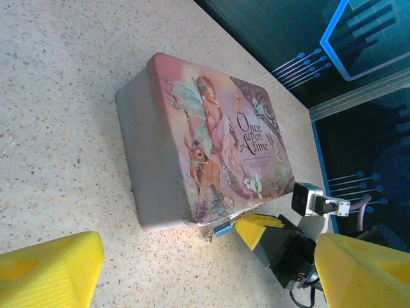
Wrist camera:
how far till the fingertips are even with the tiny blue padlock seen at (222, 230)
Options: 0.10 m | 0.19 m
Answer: 0.19 m
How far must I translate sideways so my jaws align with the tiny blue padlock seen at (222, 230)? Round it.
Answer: Right 0.02 m.
